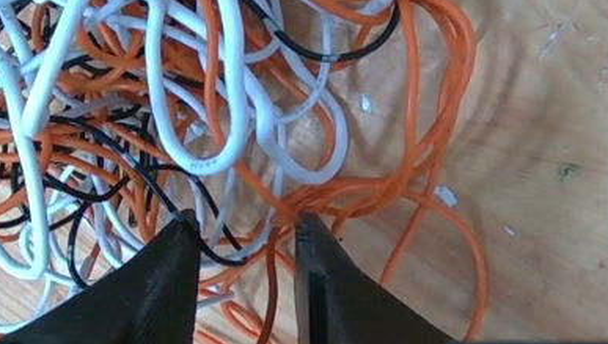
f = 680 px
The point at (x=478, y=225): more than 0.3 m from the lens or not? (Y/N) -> N
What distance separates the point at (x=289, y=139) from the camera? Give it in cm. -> 16.0
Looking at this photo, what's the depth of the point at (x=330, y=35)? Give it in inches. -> 5.8
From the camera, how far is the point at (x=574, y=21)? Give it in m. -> 0.131
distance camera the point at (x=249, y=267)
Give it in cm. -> 17.2
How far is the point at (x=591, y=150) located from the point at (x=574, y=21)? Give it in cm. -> 2.6
